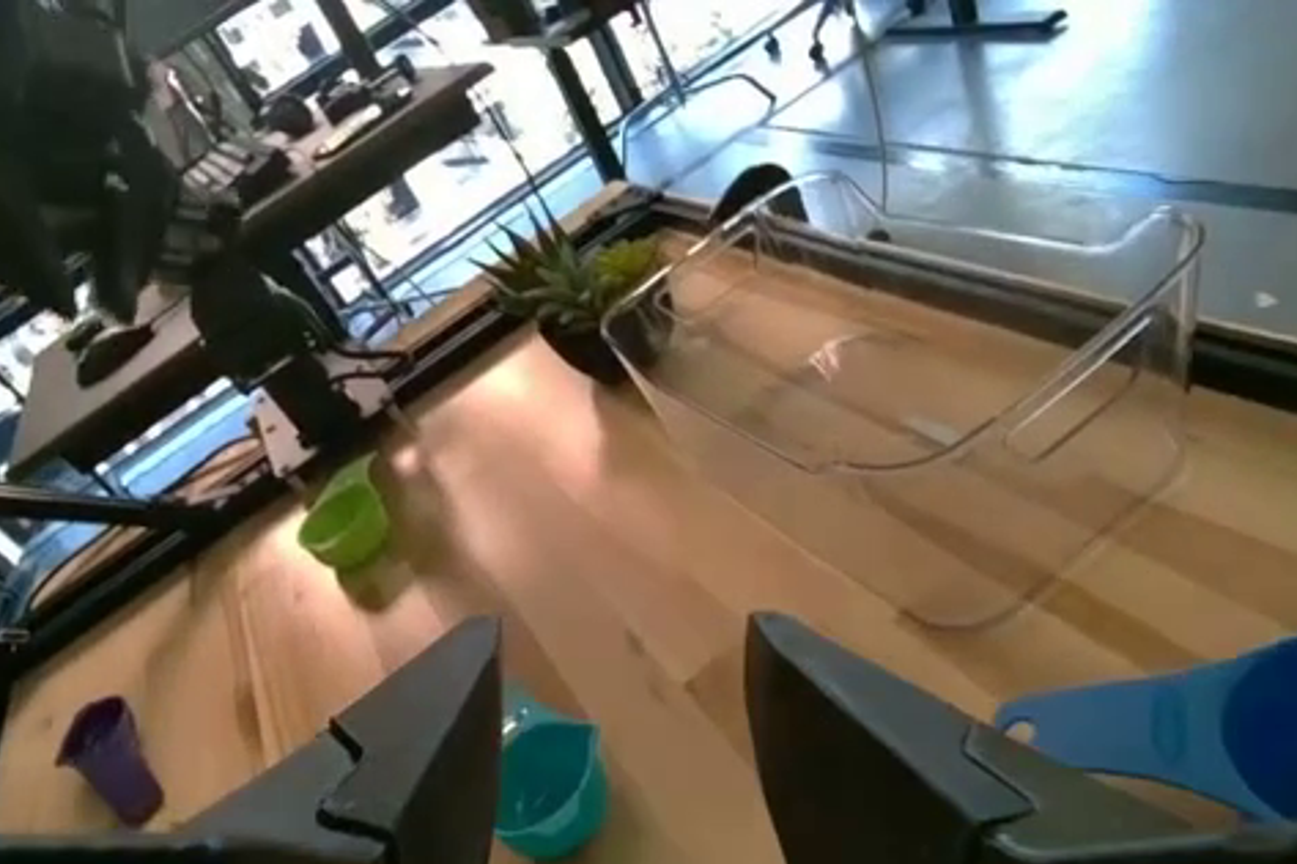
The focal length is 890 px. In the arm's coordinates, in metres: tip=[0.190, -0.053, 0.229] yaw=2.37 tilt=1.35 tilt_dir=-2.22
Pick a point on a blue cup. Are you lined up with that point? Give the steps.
Blue cup: pixel (1276, 725)
Where the gripper would land if lowered straight down: below the picture
Gap right in the picture ≈ 0.127 m
Gap up in the picture ≈ 0.104 m
Picture right, in the arm's axes = (cos(yaw), sin(yaw)) = (cos(2.37), sin(2.37)) = (-0.717, 0.697)
Picture up, in the arm's axes = (-sin(yaw), cos(yaw)) = (-0.697, -0.717)
Move = gap right × picture right + gap up × picture up = 0.127 × (-0.717, 0.697) + 0.104 × (-0.697, -0.717) = (-0.164, 0.014) m
Goal = tip + move = (0.190, -0.053) + (-0.164, 0.014) = (0.026, -0.039) m
Distance to move = √((-0.164)² + 0.014²) = 0.165 m
Lined up (within 0.02 m)? 0.165 ≥ 0.02, so no
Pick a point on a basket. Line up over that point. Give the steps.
Basket: pixel (947, 388)
Where the gripper would land if lowered straight down: below the picture
Gap right in the picture ≈ 0.114 m
Gap up in the picture ≈ 0.362 m
Picture right, in the arm's axes = (cos(yaw), sin(yaw)) = (cos(2.37), sin(2.37)) = (-0.717, 0.697)
Picture up, in the arm's axes = (-sin(yaw), cos(yaw)) = (-0.697, -0.717)
Move = gap right × picture right + gap up × picture up = 0.114 × (-0.717, 0.697) + 0.362 × (-0.697, -0.717) = (-0.334, -0.180) m
Goal = tip + move = (0.190, -0.053) + (-0.334, -0.180) = (-0.144, -0.233) m
Distance to move = √((-0.334)² + (-0.180)²) = 0.379 m
Lined up before moving (within 0.02 m)? 0.379 ≥ 0.02, so no
